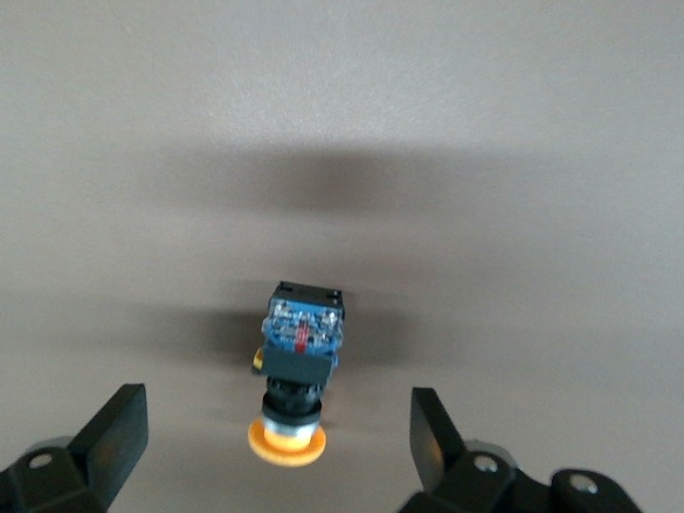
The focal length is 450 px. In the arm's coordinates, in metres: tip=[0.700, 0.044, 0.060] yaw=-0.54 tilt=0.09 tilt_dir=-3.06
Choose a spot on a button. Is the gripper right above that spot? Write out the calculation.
Button: at (298, 379)
Spot straight below the gripper: (293, 354)
Gap right in the picture ≈ 0.001 m
Gap up in the picture ≈ -0.012 m
Picture right, in the arm's axes = (cos(yaw), sin(yaw)) = (cos(-0.54), sin(-0.54)) = (0.858, -0.514)
Picture up, in the arm's axes = (-sin(yaw), cos(yaw)) = (0.514, 0.858)
Move = gap right × picture right + gap up × picture up = 0.001 × (0.858, -0.514) + (-0.012) × (0.514, 0.858) = (-0.005, -0.011) m
Goal = tip + move = (0.700, 0.044) + (-0.005, -0.011) = (0.695, 0.033) m
Length of the move = √((-0.005)² + (-0.011)²) = 0.012 m
Lined up (within 0.02 m)? 0.012 < 0.02, so yes
